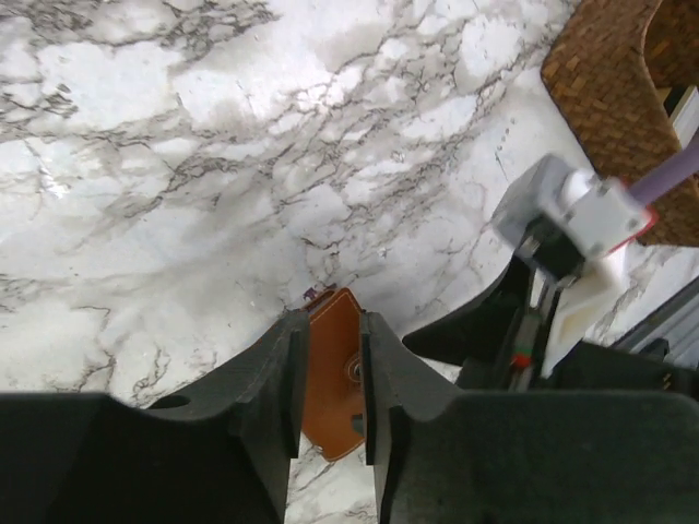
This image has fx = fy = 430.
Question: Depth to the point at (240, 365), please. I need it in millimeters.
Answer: 94 millimeters

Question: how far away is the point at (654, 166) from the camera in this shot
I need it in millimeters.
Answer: 373 millimeters

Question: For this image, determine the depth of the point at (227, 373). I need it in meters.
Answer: 0.089 meters

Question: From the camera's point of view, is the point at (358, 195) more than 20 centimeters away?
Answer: Yep

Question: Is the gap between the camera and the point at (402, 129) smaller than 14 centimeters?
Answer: Nope

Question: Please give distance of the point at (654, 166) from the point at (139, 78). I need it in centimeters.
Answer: 40.7 centimeters

